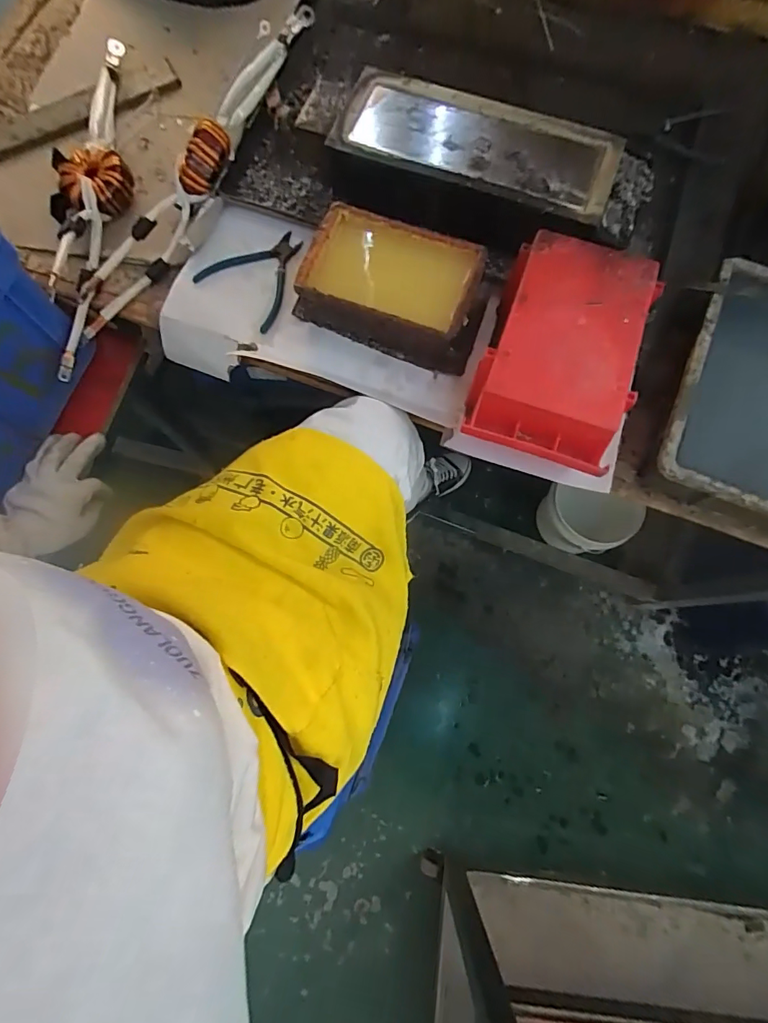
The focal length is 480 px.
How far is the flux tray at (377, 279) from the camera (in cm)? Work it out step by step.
Edge pixels: (303, 257), (483, 316)
Real size parallel to the image plane ≈ 23.5 cm
Size in the image = √((483 - 303)² + (316 - 257)²) = 189 px
Distance = focal length × real size / size in the image = 480 × 23.5 / 189 = 59.7 cm
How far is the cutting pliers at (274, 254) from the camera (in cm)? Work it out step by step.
Edge pixels: (193, 283), (302, 241)
Real size parallel to the image plane ≈ 15.6 cm
Size in the image = √((302 - 193)² + (283 - 241)²) = 117 px
Distance = focal length × real size / size in the image = 480 × 15.6 / 117 = 64.0 cm
